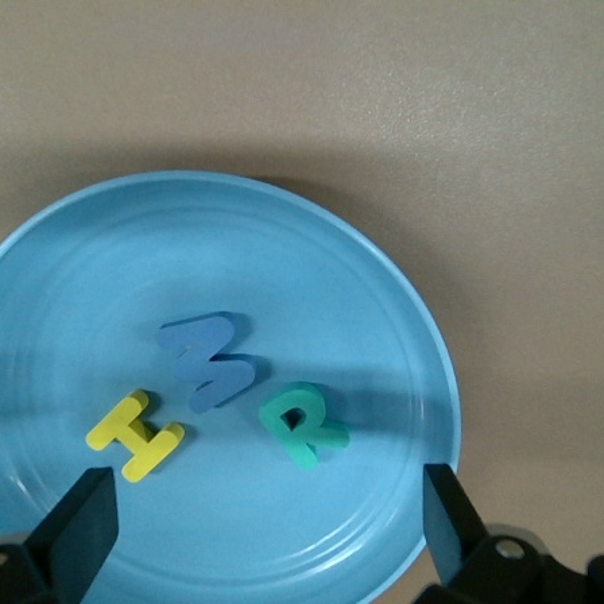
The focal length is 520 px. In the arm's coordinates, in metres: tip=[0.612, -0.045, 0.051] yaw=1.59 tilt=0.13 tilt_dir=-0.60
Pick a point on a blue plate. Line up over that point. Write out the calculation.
Blue plate: at (135, 254)
Going straight down, the gripper lands at: (285, 406)
Offset right in the picture ≈ -0.058 m
Offset up in the picture ≈ 0.061 m
Picture right, in the arm's axes = (cos(yaw), sin(yaw)) = (cos(1.59), sin(1.59)) = (-0.019, 1.000)
Picture up, in the arm's axes = (-sin(yaw), cos(yaw)) = (-1.000, -0.019)
Move = offset right · picture right + offset up · picture up = -0.058 · (-0.019, 1.000) + 0.061 · (-1.000, -0.019) = (-0.060, -0.059) m
Target = tip + move = (0.612, -0.045) + (-0.060, -0.059) = (0.552, -0.104) m
Distance to move = √((-0.060)² + (-0.059)²) = 0.084 m
Lined up to begin with (within 0.02 m)? 0.084 ≥ 0.02, so no
